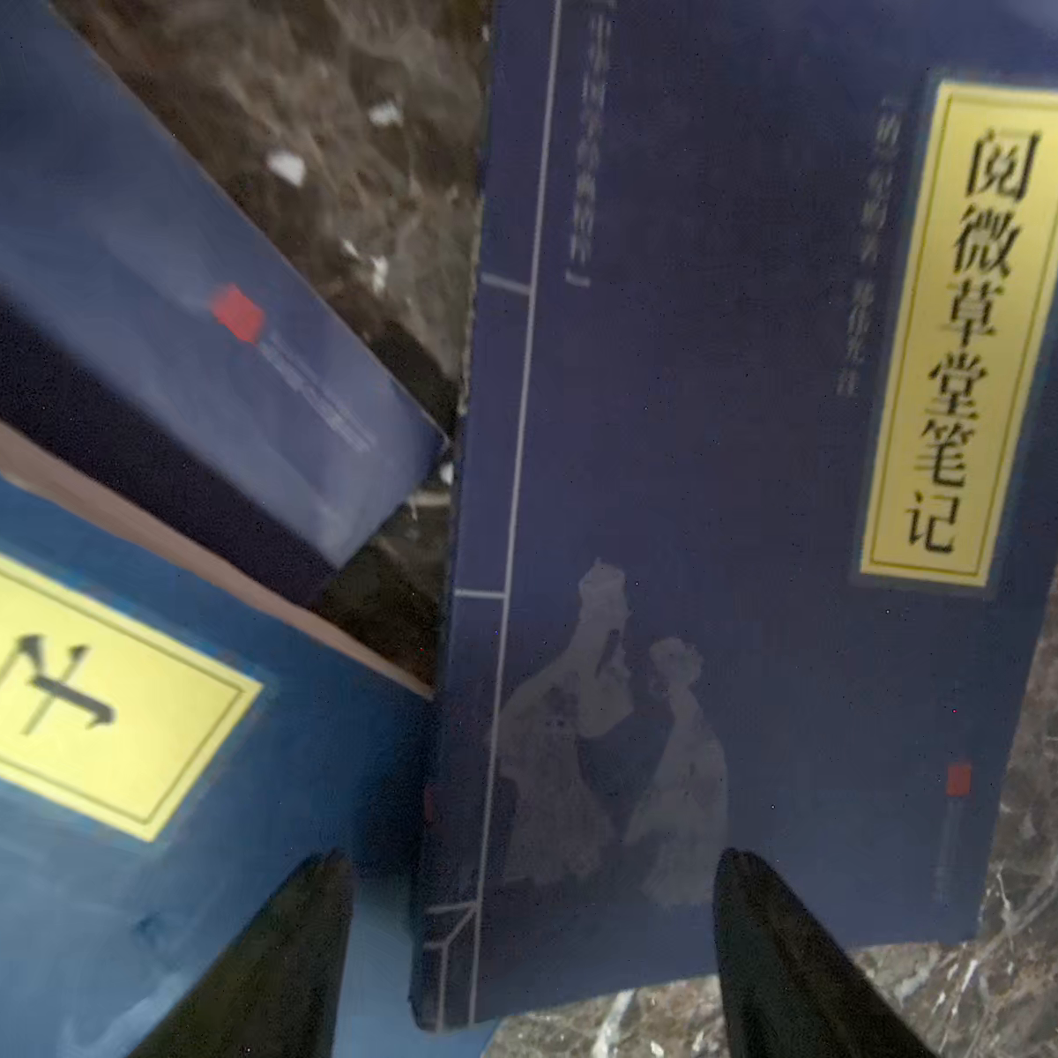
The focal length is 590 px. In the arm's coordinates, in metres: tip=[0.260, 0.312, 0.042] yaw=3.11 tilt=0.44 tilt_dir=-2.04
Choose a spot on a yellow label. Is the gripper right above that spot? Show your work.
Yellow label: pixel (1008, 137)
Spot straight below the gripper: (510, 855)
Offset right in the image ≈ 0.101 m
Offset up in the image ≈ 0.124 m
Image right, in the arm's axes = (cos(yaw), sin(yaw)) = (cos(3.11), sin(3.11)) = (-1.000, 0.032)
Image up, in the arm's axes = (-sin(yaw), cos(yaw)) = (-0.032, -1.000)
Move = offset right × image right + offset up × image up = 0.101 × (-1.000, 0.032) + 0.124 × (-0.032, -1.000) = (-0.105, -0.121) m
New position = tip + move = (0.260, 0.312) + (-0.105, -0.121) = (0.155, 0.191) m
Distance to move = √((-0.105)² + (-0.121)²) = 0.160 m
Lined up (within 0.02 m)? 0.160 ≥ 0.02, so no
